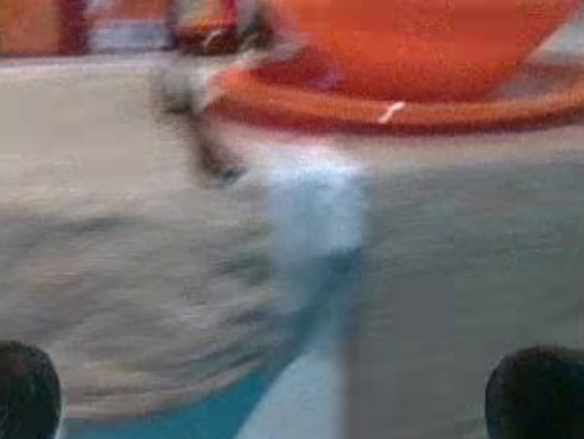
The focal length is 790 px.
[request] Hey, which is nearer the camera, the spot at pixel (x=10, y=213) or the point at pixel (x=424, y=113)?
[reply] the spot at pixel (x=10, y=213)
[request] How far away does the beige cloth at pixel (x=12, y=269) sit from the point where this was shot? Answer in centimetres.
[reply] 27.6 cm
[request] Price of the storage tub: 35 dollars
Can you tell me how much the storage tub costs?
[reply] The storage tub costs 35 dollars.
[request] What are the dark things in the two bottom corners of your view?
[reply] They look like the black, rounded tips of my gripper's fingers.
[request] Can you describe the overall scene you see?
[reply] The view is quite blurry, with a big orange, rounded plastic-looking object at the top right and some reddish items at the top left. Below is a pale beige, creased surface on the left, a grey area on the right, and patches of pale blue and teal between them. Two dark rounded tips show at the bottom corners.
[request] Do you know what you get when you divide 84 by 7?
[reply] It's 12.
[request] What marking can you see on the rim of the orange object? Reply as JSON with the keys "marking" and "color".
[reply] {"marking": "short streak", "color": "white"}
